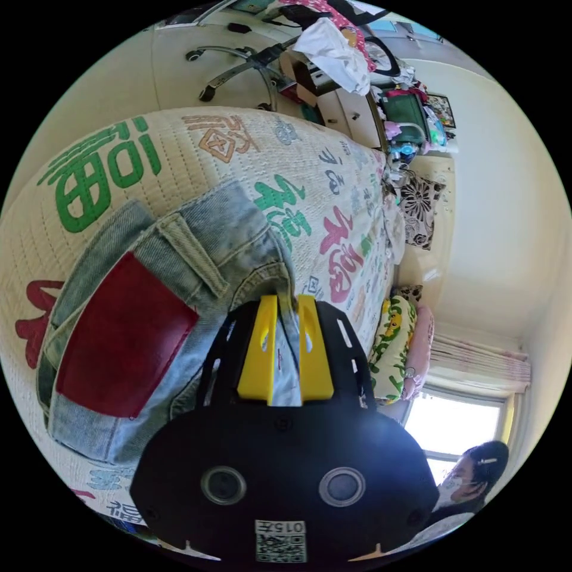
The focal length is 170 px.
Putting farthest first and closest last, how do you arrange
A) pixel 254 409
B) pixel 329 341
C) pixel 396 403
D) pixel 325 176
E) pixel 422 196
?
pixel 396 403 → pixel 422 196 → pixel 325 176 → pixel 329 341 → pixel 254 409

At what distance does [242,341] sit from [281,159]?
205 mm

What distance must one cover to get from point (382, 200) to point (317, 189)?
0.62 metres

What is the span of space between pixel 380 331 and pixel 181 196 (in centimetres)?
120.9

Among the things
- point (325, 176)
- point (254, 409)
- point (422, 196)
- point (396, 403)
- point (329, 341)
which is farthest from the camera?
point (396, 403)

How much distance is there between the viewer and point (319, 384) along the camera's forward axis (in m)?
0.06

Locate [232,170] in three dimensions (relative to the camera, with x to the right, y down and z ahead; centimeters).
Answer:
(-5.2, -10.9, 12.1)

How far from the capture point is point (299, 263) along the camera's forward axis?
0.719 feet

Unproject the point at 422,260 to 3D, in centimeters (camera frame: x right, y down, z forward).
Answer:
(118.3, -27.4, 118.7)

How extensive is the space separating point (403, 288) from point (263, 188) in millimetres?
1694

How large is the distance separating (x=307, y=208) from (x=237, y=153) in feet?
0.40

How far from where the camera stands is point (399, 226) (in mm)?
871

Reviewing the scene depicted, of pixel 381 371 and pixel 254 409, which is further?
pixel 381 371

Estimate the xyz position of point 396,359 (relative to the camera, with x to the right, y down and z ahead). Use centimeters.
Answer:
(72.7, 46.2, 94.2)

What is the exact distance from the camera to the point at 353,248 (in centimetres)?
38.4

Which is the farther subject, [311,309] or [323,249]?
[323,249]

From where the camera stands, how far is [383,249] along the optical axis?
756 millimetres

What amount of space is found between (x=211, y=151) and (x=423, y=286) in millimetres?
1856

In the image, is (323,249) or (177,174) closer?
(177,174)

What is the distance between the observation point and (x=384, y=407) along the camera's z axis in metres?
1.01

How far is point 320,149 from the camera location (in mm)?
232

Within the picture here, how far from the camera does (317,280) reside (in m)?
0.26

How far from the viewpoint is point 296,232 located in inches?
8.13
